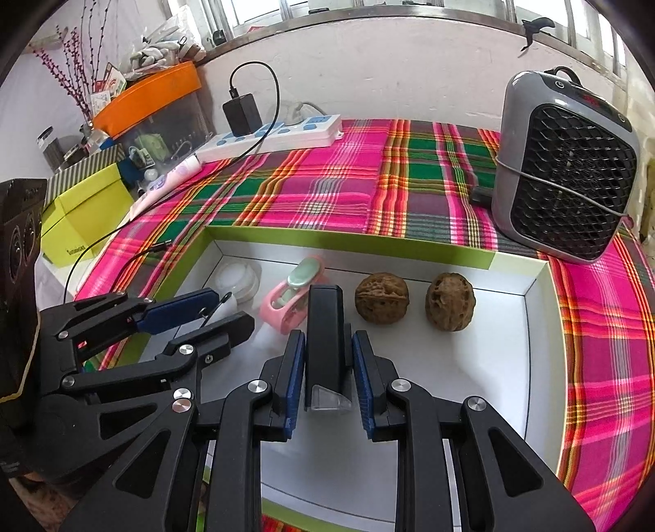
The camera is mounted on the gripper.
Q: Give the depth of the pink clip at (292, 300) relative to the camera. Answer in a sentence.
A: The distance between the lens and the pink clip at (292, 300) is 13.8 centimeters.
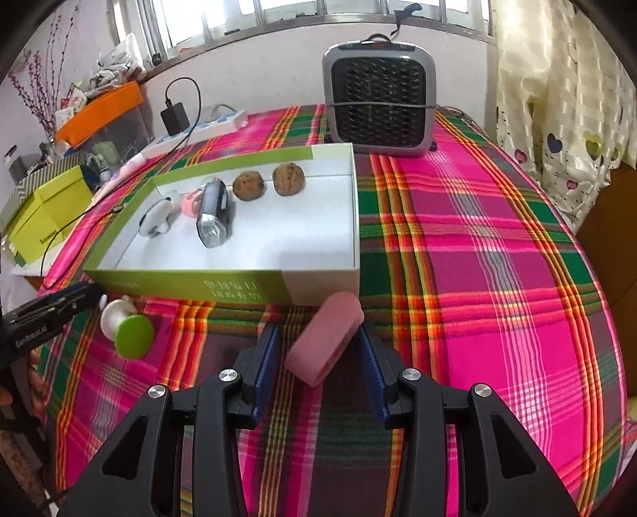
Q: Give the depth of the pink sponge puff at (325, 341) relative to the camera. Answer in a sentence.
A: The distance between the lens and the pink sponge puff at (325, 341) is 10.8 centimeters.
